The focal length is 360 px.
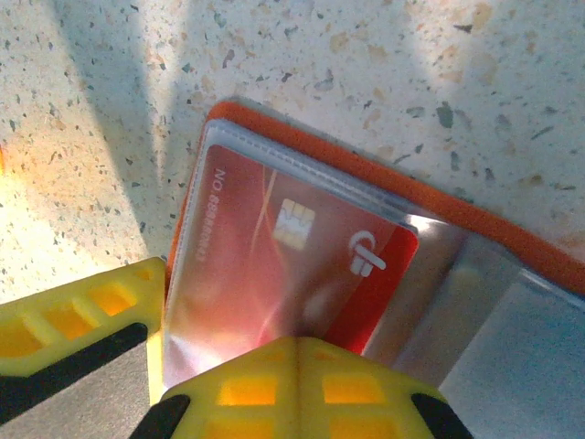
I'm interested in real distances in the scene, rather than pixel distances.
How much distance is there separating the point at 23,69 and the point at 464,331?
0.536 feet

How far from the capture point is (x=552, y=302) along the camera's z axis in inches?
2.75

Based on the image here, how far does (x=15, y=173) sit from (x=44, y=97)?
4.0cm

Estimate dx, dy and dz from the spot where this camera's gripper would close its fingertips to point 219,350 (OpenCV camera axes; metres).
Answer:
(-0.023, 0.002, 0.010)

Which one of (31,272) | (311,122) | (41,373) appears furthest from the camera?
(31,272)

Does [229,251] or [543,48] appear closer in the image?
[543,48]

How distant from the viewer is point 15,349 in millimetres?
67

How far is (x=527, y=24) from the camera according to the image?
63 mm

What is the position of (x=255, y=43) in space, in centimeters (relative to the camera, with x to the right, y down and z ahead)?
(-0.9, -4.4, 8.6)

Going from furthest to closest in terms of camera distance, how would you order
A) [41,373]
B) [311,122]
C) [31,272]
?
[31,272] → [311,122] → [41,373]

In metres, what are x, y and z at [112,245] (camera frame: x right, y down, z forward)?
(-0.066, 0.008, 0.129)

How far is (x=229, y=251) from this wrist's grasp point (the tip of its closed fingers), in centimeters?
3.3

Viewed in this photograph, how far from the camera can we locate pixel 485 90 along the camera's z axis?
0.068m

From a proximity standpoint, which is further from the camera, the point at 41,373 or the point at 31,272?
the point at 31,272

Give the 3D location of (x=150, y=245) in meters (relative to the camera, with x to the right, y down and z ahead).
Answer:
(-0.048, 0.008, 0.120)

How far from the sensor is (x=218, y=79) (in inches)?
3.67

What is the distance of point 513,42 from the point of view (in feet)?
0.212

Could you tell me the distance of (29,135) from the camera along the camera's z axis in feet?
0.444

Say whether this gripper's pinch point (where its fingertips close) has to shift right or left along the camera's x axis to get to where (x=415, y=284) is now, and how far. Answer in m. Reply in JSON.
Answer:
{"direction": "right", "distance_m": 0.026}

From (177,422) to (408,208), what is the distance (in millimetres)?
60

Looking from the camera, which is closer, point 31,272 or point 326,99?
point 326,99

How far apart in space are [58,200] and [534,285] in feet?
0.508

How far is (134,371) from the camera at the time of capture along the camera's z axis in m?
0.082

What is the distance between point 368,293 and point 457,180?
3.2 cm

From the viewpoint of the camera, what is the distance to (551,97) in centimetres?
6.4

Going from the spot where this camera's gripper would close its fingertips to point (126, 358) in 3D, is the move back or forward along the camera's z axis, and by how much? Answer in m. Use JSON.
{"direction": "back", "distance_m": 0.017}

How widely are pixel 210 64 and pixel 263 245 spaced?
1.94 inches
